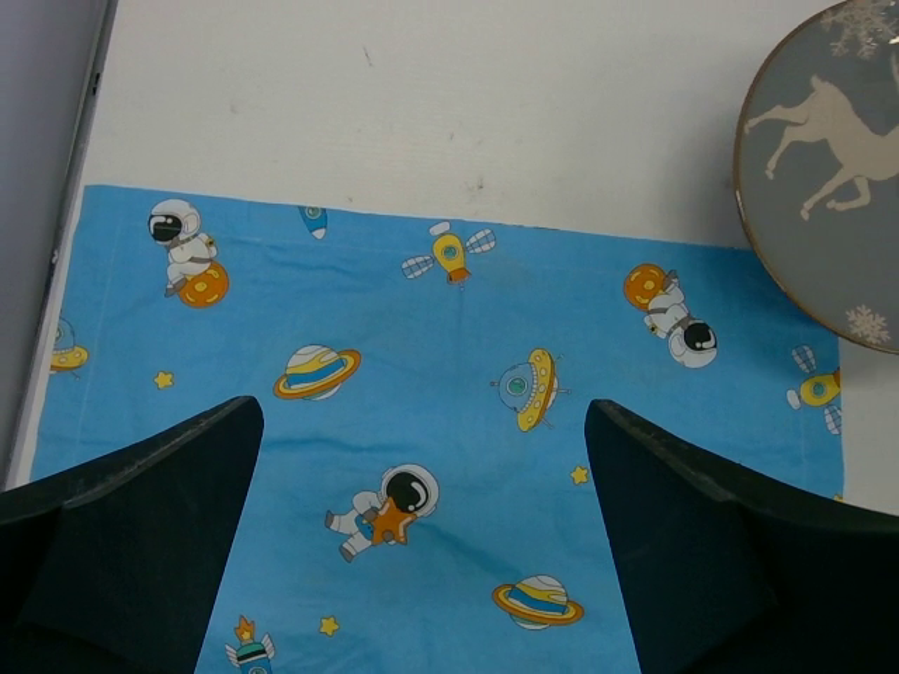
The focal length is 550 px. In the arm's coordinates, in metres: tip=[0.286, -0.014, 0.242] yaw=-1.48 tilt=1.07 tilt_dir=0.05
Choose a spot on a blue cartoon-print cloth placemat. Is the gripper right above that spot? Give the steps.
Blue cartoon-print cloth placemat: pixel (426, 361)
Where the gripper would land: (413, 433)
Gap right in the image ≈ 0.009 m
Gap up in the image ≈ 0.049 m
Image right, in the arm's axes = (cos(yaw), sin(yaw)) = (cos(-1.48), sin(-1.48)) = (0.091, -0.996)
Image up, in the arm's axes = (-sin(yaw), cos(yaw)) = (0.996, 0.091)
Move = gap right × image right + gap up × image up = 0.009 × (0.091, -0.996) + 0.049 × (0.996, 0.091) = (0.050, -0.005) m
New position = tip + move = (0.286, -0.014) + (0.050, -0.005) = (0.336, -0.019) m
Length of the move = √(0.050² + (-0.005)²) = 0.050 m
Lined up (within 0.02 m)? 0.050 ≥ 0.02, so no
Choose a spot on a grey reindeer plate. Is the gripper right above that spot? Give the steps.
Grey reindeer plate: pixel (816, 155)
Where the gripper would land: (413, 433)
Gap right in the image ≈ 0.232 m
Gap up in the image ≈ 0.159 m
Image right, in the arm's axes = (cos(yaw), sin(yaw)) = (cos(-1.48), sin(-1.48)) = (0.091, -0.996)
Image up, in the arm's axes = (-sin(yaw), cos(yaw)) = (0.996, 0.091)
Move = gap right × image right + gap up × image up = 0.232 × (0.091, -0.996) + 0.159 × (0.996, 0.091) = (0.179, -0.217) m
New position = tip + move = (0.286, -0.014) + (0.179, -0.217) = (0.465, -0.231) m
Length of the move = √(0.179² + (-0.217)²) = 0.281 m
Lined up (within 0.02 m)? 0.281 ≥ 0.02, so no
